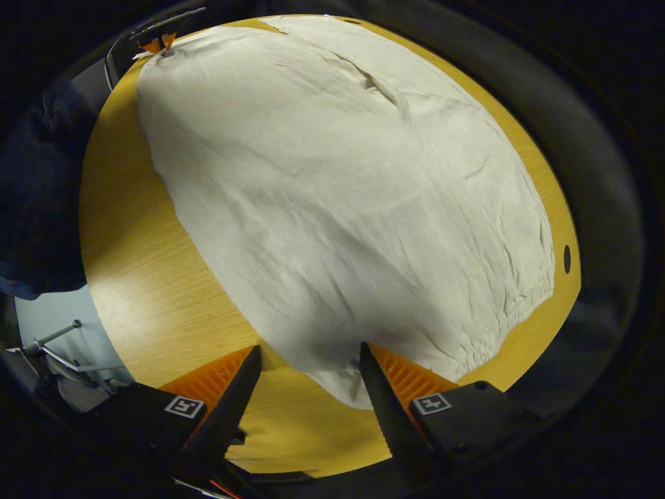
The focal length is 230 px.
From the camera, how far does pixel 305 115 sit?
0.552ft

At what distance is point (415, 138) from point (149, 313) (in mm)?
305

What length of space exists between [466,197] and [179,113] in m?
0.308

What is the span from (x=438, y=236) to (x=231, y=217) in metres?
0.166

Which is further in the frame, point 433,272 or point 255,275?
point 433,272

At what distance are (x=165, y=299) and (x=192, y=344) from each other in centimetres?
4.7

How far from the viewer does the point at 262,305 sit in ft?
0.480

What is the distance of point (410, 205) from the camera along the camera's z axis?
172mm

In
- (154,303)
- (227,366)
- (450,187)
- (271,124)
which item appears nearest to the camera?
(227,366)

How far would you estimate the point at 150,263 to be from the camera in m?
0.132

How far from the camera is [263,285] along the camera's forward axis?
0.482 ft

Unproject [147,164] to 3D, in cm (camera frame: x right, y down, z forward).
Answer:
(-16.5, -9.2, 13.5)

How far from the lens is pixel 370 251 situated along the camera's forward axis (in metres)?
0.161

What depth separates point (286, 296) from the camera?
5.84 inches

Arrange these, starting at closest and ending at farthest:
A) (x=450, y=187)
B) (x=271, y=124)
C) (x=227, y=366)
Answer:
(x=227, y=366) < (x=271, y=124) < (x=450, y=187)

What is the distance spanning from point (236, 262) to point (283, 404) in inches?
5.66

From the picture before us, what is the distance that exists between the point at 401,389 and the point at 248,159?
200 millimetres

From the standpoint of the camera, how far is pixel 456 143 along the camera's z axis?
201 millimetres

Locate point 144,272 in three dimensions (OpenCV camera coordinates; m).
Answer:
(-0.150, 0.020, 0.130)

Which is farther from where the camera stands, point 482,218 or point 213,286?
point 482,218

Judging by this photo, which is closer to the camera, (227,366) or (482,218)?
(227,366)

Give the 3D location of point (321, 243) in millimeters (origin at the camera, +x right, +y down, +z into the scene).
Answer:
(-7, -5, 157)

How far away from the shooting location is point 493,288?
185mm
